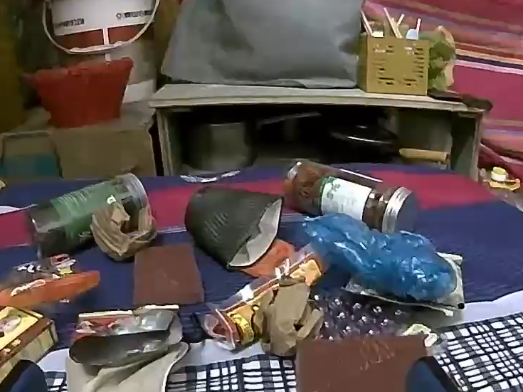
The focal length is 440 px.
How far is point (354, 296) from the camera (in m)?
0.334
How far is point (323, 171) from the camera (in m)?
0.469
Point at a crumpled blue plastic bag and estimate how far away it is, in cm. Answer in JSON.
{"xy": [373, 258], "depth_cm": 31.0}
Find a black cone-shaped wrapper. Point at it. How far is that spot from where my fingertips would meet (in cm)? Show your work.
Where the fingertips would meet: at (223, 356), depth ~ 13.1 cm
Black cone-shaped wrapper: at (231, 226), depth ~ 39.6 cm
Forward = object depth - fingertip depth = 39.6 - 13.1 = 26.5 cm
Right of the fingertips ~ 0.7 cm
Down from the fingertips ~ -4.8 cm
Total distance = sqrt(forward**2 + right**2 + down**2) = sqrt(26.5**2 + 0.7**2 + (-4.8)**2) = 26.9 cm
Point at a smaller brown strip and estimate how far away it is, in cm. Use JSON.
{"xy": [167, 276], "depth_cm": 37.5}
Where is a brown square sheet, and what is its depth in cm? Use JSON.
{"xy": [356, 379], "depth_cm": 24.6}
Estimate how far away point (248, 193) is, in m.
0.416
